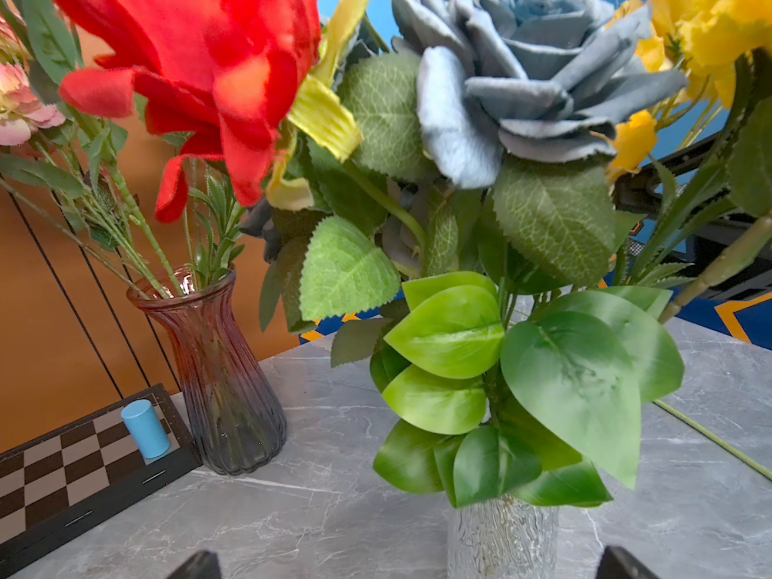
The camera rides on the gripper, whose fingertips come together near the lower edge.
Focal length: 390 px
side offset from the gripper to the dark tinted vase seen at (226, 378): 20 centimetres left
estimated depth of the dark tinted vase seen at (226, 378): 42 centimetres
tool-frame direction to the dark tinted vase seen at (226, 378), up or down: down
